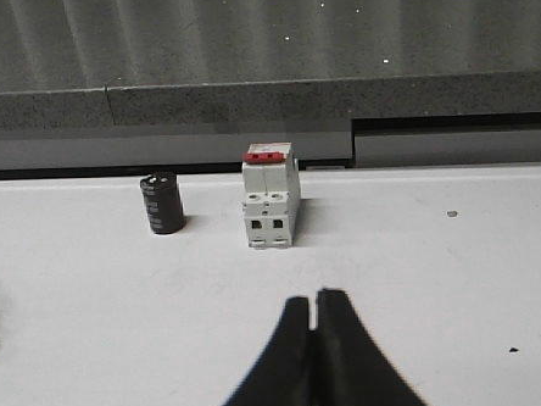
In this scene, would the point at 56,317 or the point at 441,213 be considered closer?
the point at 56,317

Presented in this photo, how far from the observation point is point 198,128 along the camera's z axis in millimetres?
592

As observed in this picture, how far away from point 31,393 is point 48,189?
0.287 m

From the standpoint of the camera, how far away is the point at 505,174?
21.23 inches

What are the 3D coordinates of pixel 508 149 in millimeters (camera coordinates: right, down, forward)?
(226, -51, 555)

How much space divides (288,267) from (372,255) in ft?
0.212

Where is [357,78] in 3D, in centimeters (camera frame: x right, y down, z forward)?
(7.8, -11.2, 53.1)

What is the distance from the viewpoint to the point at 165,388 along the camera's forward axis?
0.365m

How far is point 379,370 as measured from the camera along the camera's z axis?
0.279ft

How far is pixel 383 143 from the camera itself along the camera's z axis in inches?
22.57

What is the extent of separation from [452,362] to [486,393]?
0.090 feet

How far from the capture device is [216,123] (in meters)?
0.580

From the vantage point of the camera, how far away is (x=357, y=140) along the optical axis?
576 millimetres

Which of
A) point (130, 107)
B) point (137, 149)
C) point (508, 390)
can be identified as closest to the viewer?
point (508, 390)

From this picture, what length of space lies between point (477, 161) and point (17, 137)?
45.9 centimetres

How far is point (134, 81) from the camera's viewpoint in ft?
1.909

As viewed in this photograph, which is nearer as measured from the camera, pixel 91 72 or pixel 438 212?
pixel 438 212

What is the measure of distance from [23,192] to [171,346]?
0.308 meters

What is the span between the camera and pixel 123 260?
49.0cm

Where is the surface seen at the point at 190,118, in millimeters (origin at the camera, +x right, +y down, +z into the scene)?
(-75, -80, 570)

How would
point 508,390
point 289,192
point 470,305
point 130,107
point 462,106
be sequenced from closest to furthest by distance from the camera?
1. point 508,390
2. point 470,305
3. point 289,192
4. point 462,106
5. point 130,107

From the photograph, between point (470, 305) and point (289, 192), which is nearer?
point (470, 305)

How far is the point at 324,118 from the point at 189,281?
200mm
